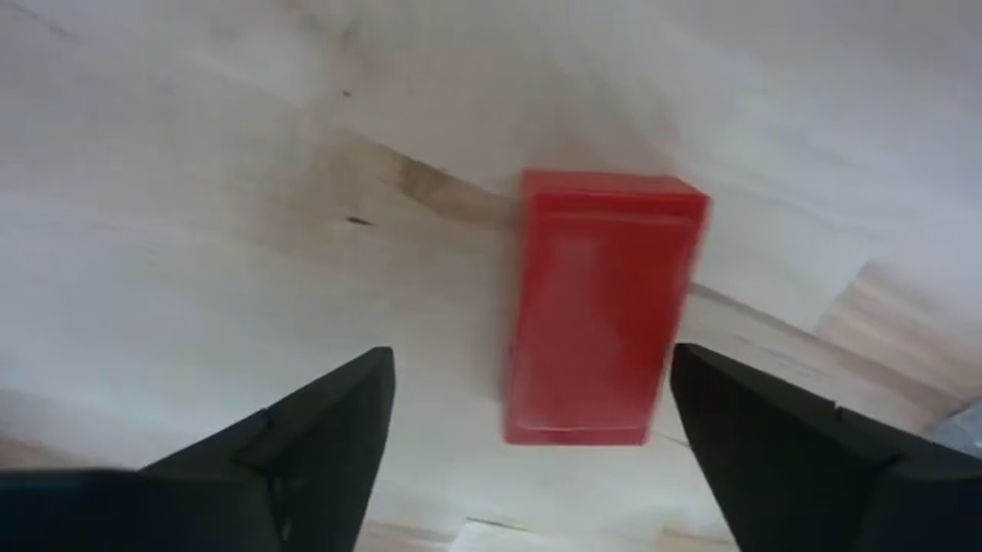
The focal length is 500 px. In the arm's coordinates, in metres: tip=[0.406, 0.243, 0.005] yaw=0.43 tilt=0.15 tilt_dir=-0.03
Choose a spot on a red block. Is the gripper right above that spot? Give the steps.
Red block: at (603, 307)
Going straight down, the gripper lands at: (539, 363)
Gap right in the image ≈ 0.013 m
Gap up in the image ≈ 0.014 m
Image right, in the arm's axes = (cos(yaw), sin(yaw)) = (cos(0.43), sin(0.43)) = (0.909, 0.417)
Image up, in the arm's axes = (-sin(yaw), cos(yaw)) = (-0.417, 0.909)
Move = gap right * image right + gap up * image up = 0.013 * (0.909, 0.417) + 0.014 * (-0.417, 0.909) = (0.006, 0.018) m
New position = tip + move = (0.406, 0.243) + (0.006, 0.018) = (0.412, 0.261) m
Distance to move = sqrt(0.006^2 + 0.018^2) = 0.019 m
Lined up (within 0.02 m)? 0.019 < 0.02, so yes
